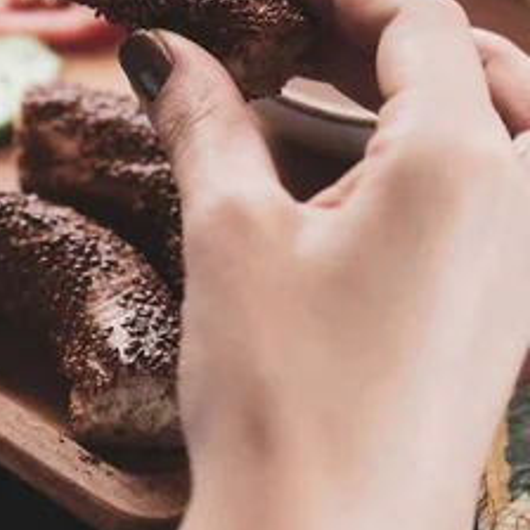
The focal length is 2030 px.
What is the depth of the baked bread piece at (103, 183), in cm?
55.1
